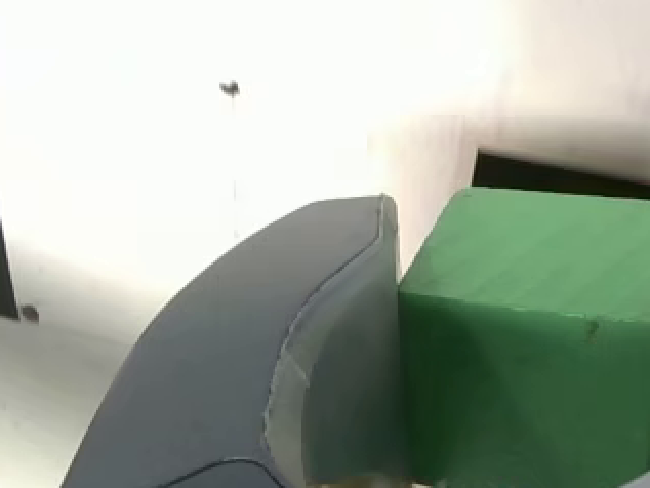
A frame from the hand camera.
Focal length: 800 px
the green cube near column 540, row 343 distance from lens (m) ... 0.109
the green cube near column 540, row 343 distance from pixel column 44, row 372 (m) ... 0.281
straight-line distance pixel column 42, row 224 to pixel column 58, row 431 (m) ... 0.107
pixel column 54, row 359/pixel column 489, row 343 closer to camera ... pixel column 489, row 343
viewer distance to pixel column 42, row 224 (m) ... 0.306
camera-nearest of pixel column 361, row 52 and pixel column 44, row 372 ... pixel column 361, row 52
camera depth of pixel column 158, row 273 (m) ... 0.303
